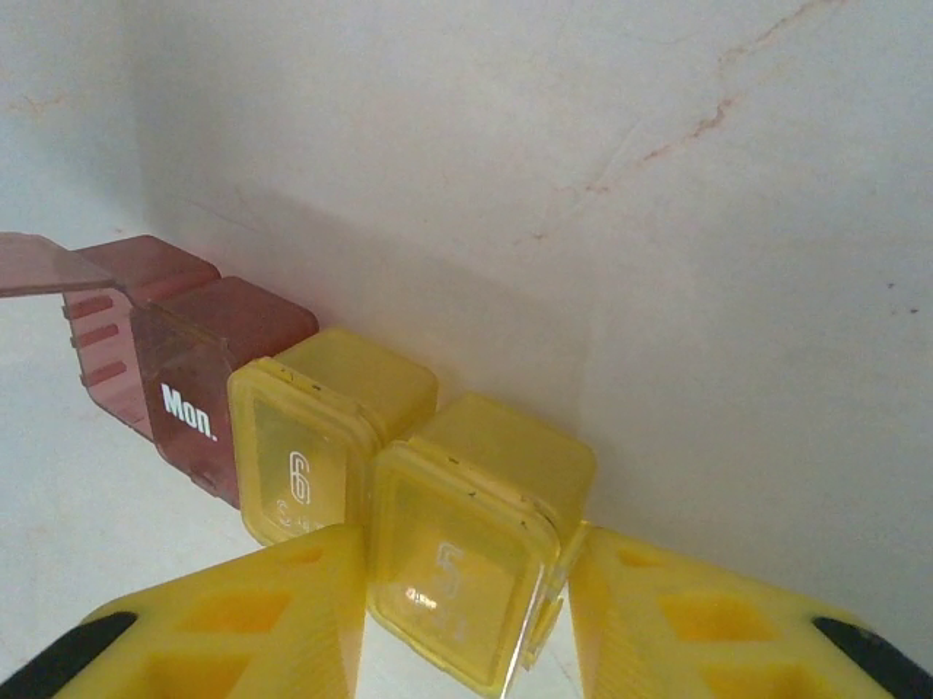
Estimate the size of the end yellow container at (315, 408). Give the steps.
True size ≈ 3.5 cm
Edges: (237, 452), (435, 403)
Apparent size = √((435 - 237)² + (452 - 403)²) = 204 px
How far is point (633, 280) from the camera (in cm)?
9.1
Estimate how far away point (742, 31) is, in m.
0.079
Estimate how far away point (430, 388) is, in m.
0.101
